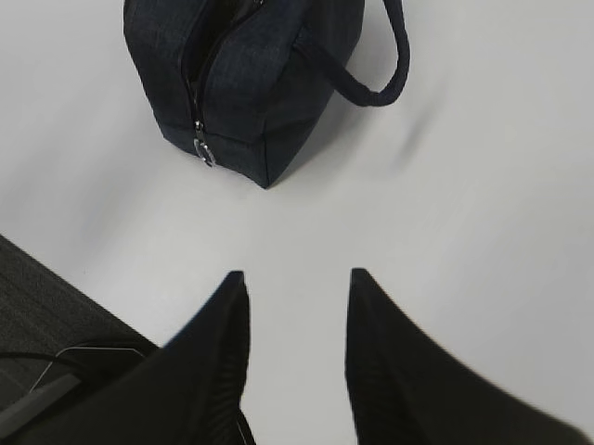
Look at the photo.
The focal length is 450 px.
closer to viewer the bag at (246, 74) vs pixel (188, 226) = bag at (246, 74)
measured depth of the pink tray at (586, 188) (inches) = pink tray not visible
